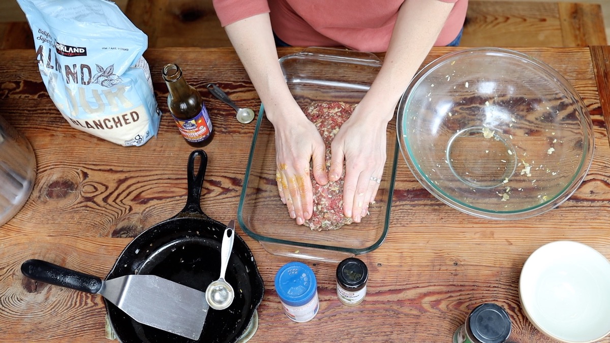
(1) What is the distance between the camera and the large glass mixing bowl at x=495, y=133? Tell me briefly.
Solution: The depth is 0.95 m.
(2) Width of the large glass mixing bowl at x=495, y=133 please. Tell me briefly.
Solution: 0.26 m wide.
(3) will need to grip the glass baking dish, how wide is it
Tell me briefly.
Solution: It measures about 0.23 m.
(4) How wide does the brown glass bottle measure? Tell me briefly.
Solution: 0.05 m or so.
